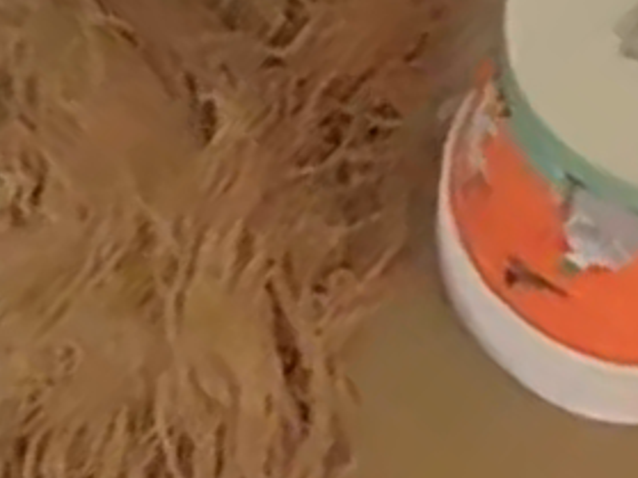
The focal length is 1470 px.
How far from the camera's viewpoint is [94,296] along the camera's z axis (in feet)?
2.11

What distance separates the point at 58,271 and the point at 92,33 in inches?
4.39

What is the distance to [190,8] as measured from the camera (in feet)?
2.23

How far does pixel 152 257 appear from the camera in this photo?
0.64 m

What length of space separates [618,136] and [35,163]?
27.5 cm

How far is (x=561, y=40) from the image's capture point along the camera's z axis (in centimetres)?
50.9

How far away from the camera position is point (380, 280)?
0.67m

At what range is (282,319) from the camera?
644 mm

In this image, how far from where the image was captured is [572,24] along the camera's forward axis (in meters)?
0.51

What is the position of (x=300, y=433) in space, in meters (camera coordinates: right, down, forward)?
(-0.008, 0.085, 0.643)

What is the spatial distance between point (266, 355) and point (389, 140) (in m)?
0.12

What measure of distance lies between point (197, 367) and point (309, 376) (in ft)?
0.16

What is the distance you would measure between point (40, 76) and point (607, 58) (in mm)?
275

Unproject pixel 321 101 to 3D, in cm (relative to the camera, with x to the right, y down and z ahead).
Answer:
(0.1, -6.4, 68.3)

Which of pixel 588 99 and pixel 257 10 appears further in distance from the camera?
pixel 257 10

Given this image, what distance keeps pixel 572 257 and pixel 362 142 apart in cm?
17.4

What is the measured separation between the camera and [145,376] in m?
0.64

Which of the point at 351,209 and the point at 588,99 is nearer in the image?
the point at 588,99

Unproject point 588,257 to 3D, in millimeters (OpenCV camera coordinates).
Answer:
(98, 6, 531)

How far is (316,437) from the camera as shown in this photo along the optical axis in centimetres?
64.4

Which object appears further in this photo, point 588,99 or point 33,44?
point 33,44
